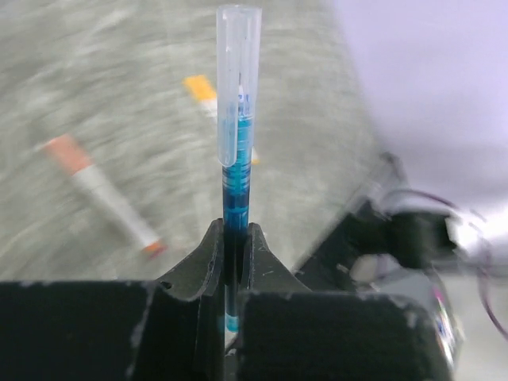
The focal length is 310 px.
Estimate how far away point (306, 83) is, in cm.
51.5
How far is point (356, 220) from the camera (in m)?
0.530
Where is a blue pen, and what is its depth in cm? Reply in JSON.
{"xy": [239, 21], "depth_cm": 7.6}
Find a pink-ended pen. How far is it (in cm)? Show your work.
Location: (64, 148)
Opposite edges: (54, 138), (156, 255)
Size in the image = sqrt((156 - 54)^2 + (255 - 138)^2) = 155 px
True size ≈ 13.1 cm
Distance from the camera = focal length * true size / size in the image = 310 * 13.1 / 155 = 26.2 cm
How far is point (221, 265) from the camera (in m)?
0.093
